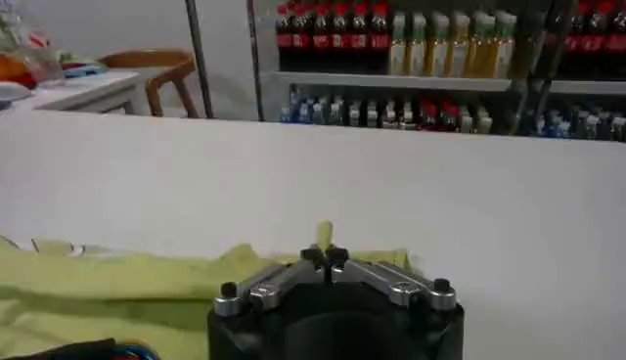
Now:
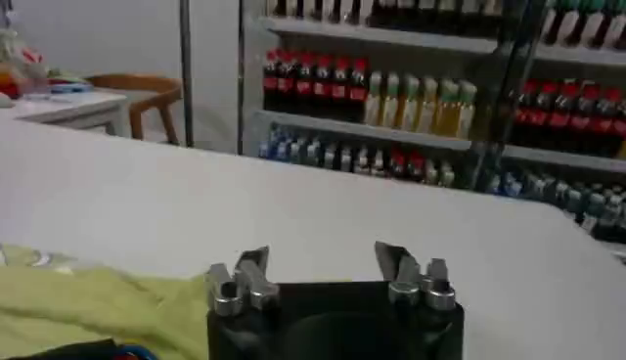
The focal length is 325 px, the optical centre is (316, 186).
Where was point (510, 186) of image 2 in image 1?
[556, 126]
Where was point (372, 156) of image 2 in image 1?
[400, 108]
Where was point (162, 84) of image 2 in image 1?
[174, 57]
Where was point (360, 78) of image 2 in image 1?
[382, 23]
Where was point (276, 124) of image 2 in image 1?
[295, 85]
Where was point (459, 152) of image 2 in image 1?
[497, 94]
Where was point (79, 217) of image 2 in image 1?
[107, 205]
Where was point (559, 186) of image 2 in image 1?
[617, 120]
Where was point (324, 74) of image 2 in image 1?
[341, 24]
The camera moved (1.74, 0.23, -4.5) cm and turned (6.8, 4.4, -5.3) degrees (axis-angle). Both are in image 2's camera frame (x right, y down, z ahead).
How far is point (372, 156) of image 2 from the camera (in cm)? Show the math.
In image 1: (400, 108)
Lens distortion: small
With the camera's turn undone = (400, 108) rotated by (-6.8, -4.4, 5.3) degrees = (377, 155)
Parallax in x = 377 - 372 = 5 px, too small to triangulate
Depth by eye ≈ 146.6 cm
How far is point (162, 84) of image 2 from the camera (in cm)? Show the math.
In image 1: (174, 57)
Lens distortion: small
With the camera's turn undone = (174, 57) rotated by (-6.8, -4.4, 5.3) degrees = (161, 83)
Parallax in x = 161 - 162 = -1 px, too small to triangulate
Depth by eye ≈ 174.6 cm
